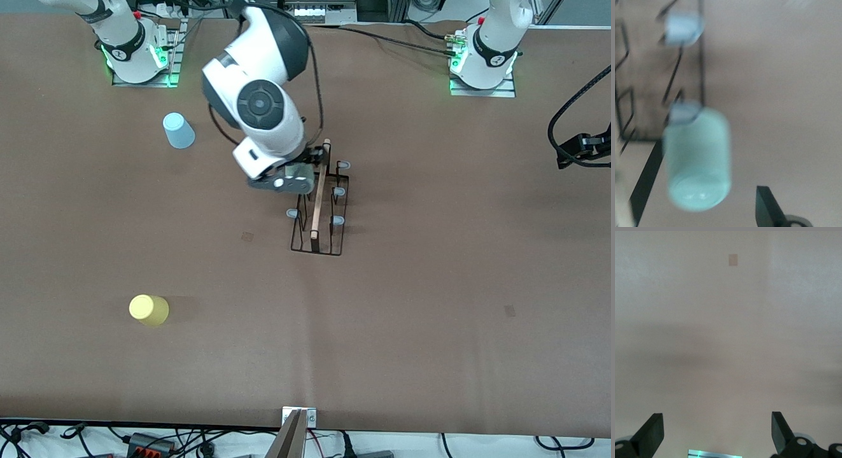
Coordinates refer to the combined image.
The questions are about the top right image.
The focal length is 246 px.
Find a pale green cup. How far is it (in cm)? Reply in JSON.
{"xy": [695, 161], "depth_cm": 21.3}
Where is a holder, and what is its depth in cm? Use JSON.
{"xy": [688, 37], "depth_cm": 18.3}
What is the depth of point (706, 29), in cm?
31.9
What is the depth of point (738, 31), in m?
0.32
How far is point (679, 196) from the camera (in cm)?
21.5
